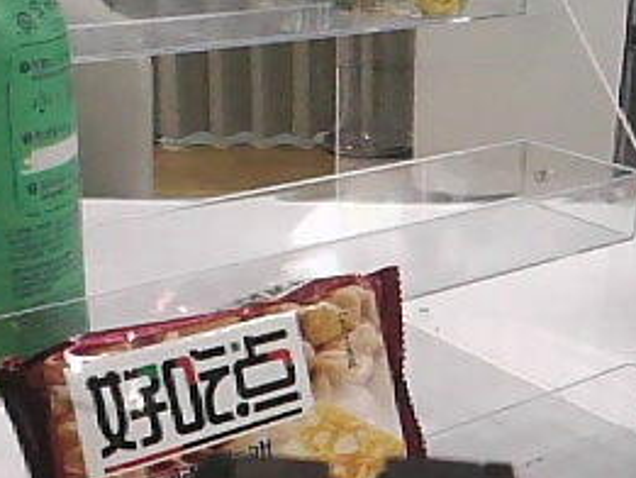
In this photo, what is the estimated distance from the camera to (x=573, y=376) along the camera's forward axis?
0.638m

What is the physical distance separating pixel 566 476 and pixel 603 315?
204 mm

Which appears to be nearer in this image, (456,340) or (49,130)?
(49,130)

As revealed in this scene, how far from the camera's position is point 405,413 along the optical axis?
1.377ft

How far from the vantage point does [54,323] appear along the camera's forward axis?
1.252 feet

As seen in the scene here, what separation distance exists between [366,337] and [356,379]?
1.5 centimetres

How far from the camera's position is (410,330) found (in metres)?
0.703

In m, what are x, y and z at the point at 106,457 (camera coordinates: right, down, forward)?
(-0.062, 0.064, 0.353)

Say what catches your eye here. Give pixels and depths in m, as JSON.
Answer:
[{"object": "cracker packet", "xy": [230, 428], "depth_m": 0.375}]

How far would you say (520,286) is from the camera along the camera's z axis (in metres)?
0.766

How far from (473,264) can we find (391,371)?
9.7 cm

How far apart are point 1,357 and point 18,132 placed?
70 mm

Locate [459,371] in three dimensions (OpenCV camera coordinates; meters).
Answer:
(0.077, 0.072, 0.647)

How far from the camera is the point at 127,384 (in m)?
0.358

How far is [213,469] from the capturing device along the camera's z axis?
0.360 feet

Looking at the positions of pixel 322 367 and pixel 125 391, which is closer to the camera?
pixel 125 391

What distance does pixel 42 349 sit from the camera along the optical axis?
380mm
